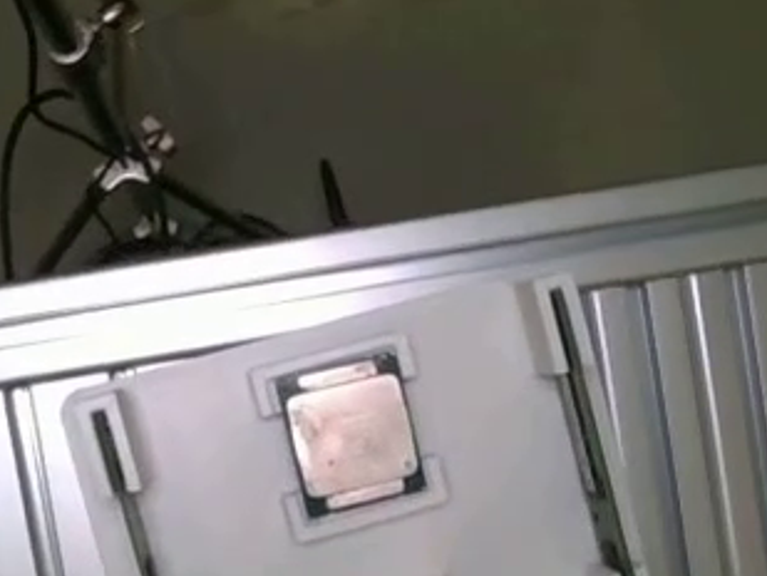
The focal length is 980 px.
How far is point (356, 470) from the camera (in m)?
0.347
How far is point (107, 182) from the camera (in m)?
0.820
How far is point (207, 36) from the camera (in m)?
1.211
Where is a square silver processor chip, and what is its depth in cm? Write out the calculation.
Pixel: (356, 450)
Edges: (335, 366), (367, 501)
Size in pixels = √((367 - 335)² + (501 - 366)²) = 139 px
Real size ≈ 5.0 cm
Distance = focal length × real size / size in pixels = 980 × 5.0 / 139 = 35.3 cm
